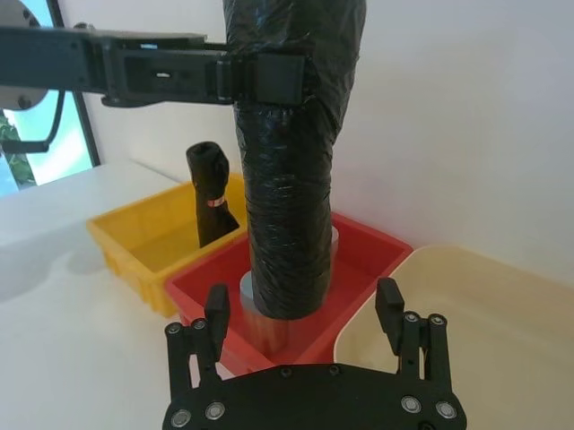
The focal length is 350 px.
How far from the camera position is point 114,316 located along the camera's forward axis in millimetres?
422

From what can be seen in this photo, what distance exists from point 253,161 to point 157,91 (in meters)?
0.051

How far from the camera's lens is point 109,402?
33.7 centimetres

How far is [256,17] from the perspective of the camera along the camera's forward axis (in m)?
0.138

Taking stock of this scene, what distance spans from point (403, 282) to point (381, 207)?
0.112 m

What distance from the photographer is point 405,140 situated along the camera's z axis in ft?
1.359

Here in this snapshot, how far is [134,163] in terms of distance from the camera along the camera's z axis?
0.817 metres

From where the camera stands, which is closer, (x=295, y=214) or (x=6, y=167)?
(x=295, y=214)

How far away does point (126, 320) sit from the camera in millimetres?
418

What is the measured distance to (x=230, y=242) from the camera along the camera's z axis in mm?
436

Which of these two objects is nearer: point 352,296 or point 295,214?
point 295,214

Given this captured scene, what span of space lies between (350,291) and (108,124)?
732 mm

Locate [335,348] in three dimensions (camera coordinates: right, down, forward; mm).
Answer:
(39, 111, 291)

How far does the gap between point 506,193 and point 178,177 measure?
60.3cm

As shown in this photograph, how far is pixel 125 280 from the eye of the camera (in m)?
0.462

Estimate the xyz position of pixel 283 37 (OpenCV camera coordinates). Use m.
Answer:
(-0.002, -0.070, 0.137)

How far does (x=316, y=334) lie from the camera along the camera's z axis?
397 mm

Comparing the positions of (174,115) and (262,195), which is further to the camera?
(174,115)

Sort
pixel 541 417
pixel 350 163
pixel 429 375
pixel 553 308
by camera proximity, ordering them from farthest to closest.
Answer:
pixel 350 163
pixel 553 308
pixel 541 417
pixel 429 375

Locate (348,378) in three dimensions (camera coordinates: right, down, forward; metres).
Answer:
(0.019, 0.052, 0.112)

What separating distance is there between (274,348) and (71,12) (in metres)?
0.816

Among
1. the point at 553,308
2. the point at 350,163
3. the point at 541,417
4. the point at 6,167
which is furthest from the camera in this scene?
the point at 6,167

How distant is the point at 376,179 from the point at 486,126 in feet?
0.480
